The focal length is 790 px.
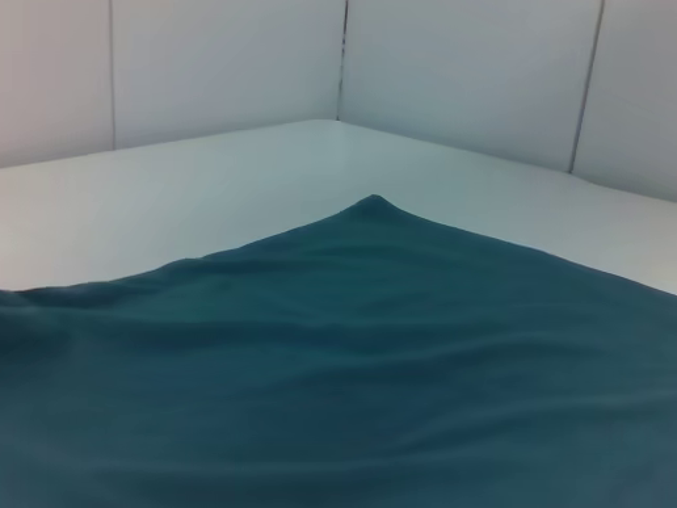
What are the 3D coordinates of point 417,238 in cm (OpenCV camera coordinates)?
(6.9, -1.4, 68.6)

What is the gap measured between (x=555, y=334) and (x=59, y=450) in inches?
12.28

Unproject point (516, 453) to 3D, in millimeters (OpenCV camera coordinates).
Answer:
(86, 96, 386)

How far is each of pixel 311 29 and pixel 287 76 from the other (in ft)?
0.248

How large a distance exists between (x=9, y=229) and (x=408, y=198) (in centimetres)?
37.9

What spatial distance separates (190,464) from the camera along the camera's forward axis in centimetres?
35.7

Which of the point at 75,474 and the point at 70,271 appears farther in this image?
the point at 70,271

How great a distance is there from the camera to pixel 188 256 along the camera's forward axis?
613 millimetres

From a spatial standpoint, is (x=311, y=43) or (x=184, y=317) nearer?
(x=184, y=317)

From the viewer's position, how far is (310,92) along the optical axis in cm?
116.0

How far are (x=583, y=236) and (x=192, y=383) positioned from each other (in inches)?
17.52

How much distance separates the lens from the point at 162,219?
0.693 metres

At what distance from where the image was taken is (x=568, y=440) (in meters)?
0.402

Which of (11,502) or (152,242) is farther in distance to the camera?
(152,242)

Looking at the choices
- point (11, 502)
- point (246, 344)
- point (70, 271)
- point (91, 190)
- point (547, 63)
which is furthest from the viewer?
point (547, 63)

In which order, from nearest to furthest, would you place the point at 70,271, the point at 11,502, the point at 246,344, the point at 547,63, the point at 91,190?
the point at 11,502
the point at 246,344
the point at 70,271
the point at 91,190
the point at 547,63

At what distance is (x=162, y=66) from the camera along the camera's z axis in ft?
3.135

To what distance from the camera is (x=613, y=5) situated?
35.25 inches

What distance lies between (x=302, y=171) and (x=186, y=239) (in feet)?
0.876

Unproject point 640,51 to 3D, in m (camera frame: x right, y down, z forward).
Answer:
(0.338, -0.226, 0.886)

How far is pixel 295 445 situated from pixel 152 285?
20.7 cm

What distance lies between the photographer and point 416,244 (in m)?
0.667

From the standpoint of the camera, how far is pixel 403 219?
72.9 centimetres
